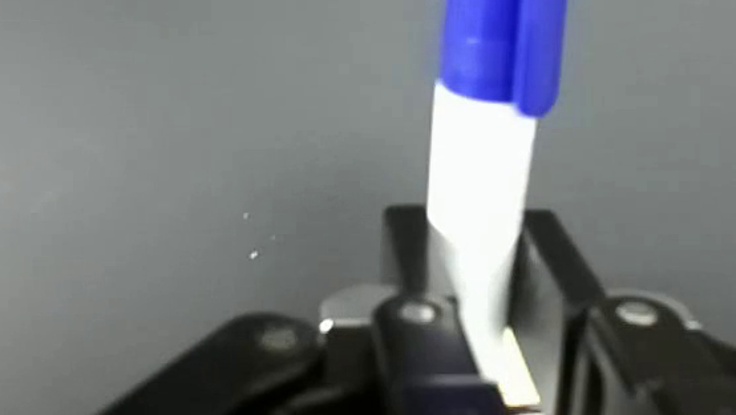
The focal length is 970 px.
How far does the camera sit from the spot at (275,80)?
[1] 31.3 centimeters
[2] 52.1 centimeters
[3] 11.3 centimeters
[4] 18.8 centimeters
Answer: [1]
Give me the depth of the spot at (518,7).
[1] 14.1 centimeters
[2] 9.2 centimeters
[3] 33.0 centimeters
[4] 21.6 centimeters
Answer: [1]
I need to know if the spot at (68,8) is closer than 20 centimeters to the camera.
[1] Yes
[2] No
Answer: [2]
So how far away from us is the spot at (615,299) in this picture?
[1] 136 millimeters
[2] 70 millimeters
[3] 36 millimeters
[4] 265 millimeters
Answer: [1]
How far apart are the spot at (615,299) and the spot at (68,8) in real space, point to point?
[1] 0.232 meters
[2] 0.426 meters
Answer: [1]
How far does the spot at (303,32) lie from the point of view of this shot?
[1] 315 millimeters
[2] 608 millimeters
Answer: [1]
